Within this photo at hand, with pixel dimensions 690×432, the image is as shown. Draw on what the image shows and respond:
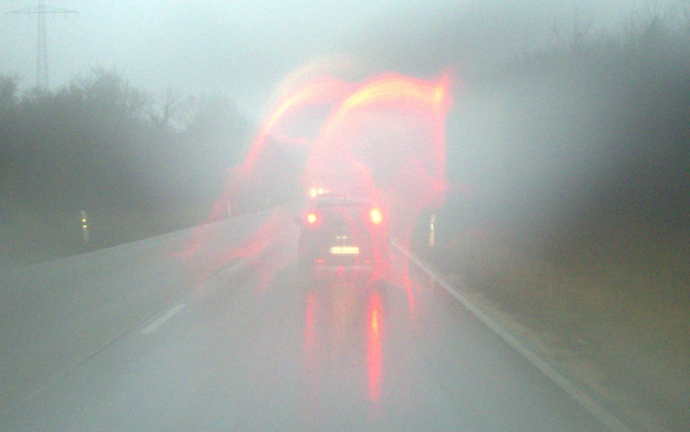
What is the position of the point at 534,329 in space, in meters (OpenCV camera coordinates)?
(2.18, 1.29, 15.83)

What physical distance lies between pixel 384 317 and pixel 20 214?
21.0m

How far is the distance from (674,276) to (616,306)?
379 inches

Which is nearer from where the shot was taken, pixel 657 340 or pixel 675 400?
pixel 675 400

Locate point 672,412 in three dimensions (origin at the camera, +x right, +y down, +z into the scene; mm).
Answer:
(2294, 1366, 9621)

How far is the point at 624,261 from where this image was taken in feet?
108

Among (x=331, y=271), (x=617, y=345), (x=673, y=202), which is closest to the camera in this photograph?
(x=617, y=345)

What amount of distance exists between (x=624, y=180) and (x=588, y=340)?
19.6 meters

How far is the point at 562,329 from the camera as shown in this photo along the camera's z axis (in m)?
15.2

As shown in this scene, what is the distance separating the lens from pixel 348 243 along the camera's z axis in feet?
78.8

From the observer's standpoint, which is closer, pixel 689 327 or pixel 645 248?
pixel 689 327

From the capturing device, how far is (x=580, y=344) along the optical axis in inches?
549

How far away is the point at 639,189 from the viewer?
1247 inches

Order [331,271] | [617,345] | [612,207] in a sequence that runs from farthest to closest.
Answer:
[612,207], [331,271], [617,345]

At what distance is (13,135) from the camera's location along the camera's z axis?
42.0 metres

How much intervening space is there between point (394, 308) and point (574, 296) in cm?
463

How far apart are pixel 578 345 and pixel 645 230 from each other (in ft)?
54.2

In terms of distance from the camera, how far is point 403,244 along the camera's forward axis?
24.0 meters

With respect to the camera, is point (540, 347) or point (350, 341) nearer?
point (540, 347)

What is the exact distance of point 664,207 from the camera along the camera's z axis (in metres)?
29.8

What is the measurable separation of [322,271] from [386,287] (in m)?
1.15

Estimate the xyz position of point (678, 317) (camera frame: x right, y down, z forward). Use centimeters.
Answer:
(391, 118, 1608)

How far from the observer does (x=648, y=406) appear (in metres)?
10.1
